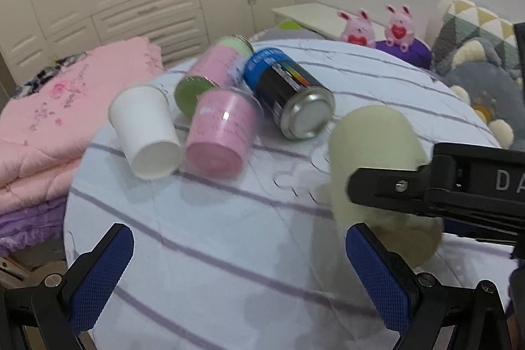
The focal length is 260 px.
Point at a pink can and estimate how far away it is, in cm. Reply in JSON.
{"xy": [223, 128], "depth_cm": 21.6}
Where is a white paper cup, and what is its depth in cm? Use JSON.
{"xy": [140, 119], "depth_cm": 23.4}
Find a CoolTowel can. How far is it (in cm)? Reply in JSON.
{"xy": [300, 105], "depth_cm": 22.9}
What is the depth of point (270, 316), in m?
0.143
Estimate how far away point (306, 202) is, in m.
0.207
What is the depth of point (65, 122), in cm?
69.3
